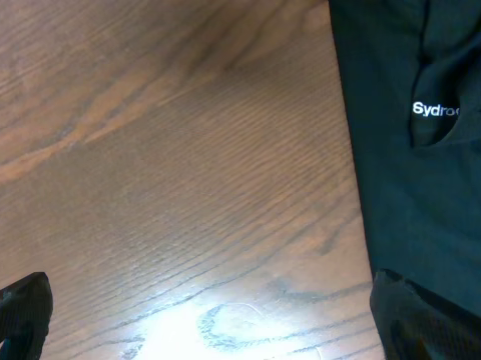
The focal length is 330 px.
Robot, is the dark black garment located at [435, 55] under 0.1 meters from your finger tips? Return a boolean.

false

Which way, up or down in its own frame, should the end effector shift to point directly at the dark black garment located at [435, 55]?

up

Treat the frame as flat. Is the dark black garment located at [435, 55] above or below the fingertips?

above

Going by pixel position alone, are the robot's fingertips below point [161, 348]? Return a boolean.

false

